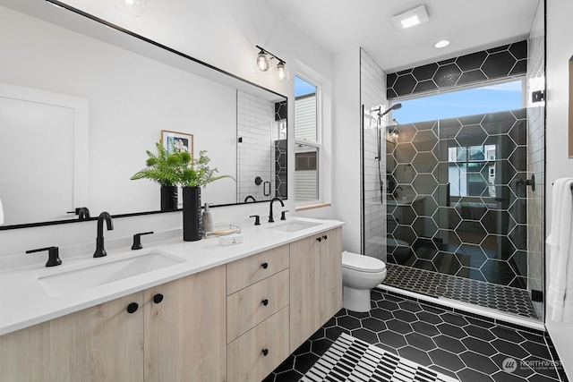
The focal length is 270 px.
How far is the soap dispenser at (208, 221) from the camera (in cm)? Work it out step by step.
Edges: (206, 202), (208, 234)
Actual size ≈ 19.5 cm
Size in the image = √((208 − 206)² + (234 − 202)²) = 32 px
Depth = focal length × actual size / size in the image = 270 × 19.5 / 32 = 164.5 cm
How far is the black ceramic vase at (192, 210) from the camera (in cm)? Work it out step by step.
Edges: (191, 186), (192, 241)
Actual size ≈ 30.6 cm
Size in the image = √((192 − 191)² + (241 − 186)²) = 55 px
Depth = focal length × actual size / size in the image = 270 × 30.6 / 55 = 150.2 cm
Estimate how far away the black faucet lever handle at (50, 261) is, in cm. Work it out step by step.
Edges: (25, 253), (58, 248)
Actual size ≈ 13.3 cm
Size in the image = √((58 − 25)² + (253 − 248)²) = 33 px
Depth = focal length × actual size / size in the image = 270 × 13.3 / 33 = 108.8 cm
